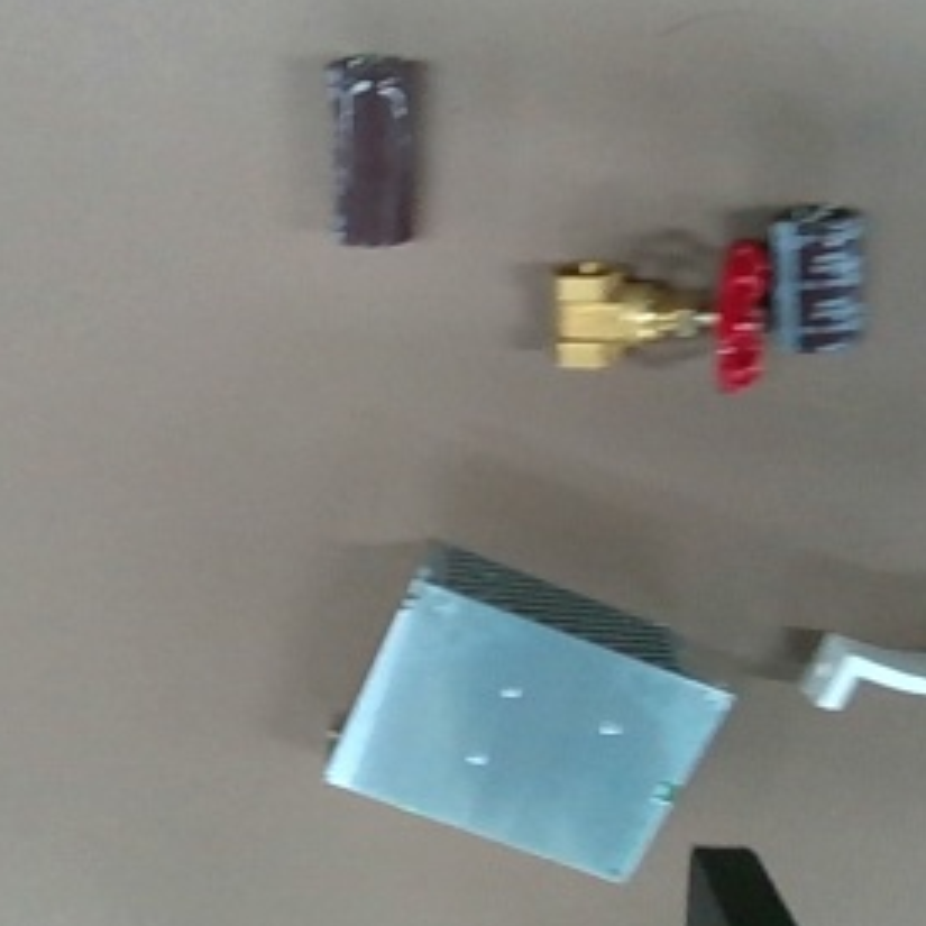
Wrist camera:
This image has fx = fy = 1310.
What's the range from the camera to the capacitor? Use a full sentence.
Judging by eye, the capacitor is 44.0 cm from the camera.
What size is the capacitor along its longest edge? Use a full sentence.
Along its longest axis, the capacitor measures 6.4 cm.
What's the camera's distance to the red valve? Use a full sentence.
Looking through the camera, the red valve is about 45.7 cm away.
